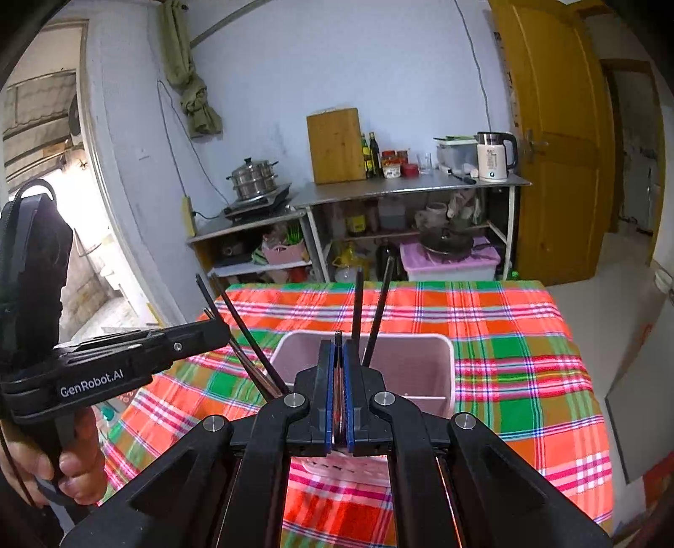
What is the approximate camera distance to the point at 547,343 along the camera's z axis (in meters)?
0.277

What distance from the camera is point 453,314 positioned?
1.337 feet

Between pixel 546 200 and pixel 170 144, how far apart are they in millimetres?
2127

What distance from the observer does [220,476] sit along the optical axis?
2.06 inches

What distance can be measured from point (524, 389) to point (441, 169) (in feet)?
4.519

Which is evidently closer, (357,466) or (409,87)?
(357,466)

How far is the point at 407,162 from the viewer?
4.506 ft

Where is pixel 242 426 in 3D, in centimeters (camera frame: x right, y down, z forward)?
(-2.9, 4.5, 6.9)

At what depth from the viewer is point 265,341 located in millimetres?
429

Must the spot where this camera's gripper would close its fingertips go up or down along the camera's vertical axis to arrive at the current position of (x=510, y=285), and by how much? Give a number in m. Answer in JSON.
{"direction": "up", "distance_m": 0.031}

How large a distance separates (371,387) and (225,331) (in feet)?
0.353

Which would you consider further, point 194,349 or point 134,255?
point 134,255

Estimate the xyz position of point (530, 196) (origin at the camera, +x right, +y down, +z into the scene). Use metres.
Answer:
(1.035, -0.459, 1.026)

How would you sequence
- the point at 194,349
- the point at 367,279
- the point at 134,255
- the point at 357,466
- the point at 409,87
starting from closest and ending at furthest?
the point at 194,349 < the point at 357,466 < the point at 134,255 < the point at 409,87 < the point at 367,279

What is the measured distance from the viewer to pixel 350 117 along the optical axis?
1.252 metres

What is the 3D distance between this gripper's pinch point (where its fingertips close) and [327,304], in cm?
37.9

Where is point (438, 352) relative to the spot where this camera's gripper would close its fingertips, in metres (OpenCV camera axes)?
(0.083, 0.020, 0.065)

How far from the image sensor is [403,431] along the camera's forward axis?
64mm

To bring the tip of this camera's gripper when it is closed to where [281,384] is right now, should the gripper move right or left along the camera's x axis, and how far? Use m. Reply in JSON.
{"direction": "left", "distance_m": 0.046}

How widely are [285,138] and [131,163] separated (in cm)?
93.0

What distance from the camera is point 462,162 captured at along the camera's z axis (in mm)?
1144

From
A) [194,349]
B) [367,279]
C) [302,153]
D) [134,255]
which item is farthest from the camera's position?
[367,279]

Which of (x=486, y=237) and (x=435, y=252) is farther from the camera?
(x=486, y=237)

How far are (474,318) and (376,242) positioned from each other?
1273 millimetres

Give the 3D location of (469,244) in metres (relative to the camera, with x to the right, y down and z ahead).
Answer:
(0.690, -0.197, 1.201)

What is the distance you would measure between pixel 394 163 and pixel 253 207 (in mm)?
806

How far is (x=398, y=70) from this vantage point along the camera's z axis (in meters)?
1.084
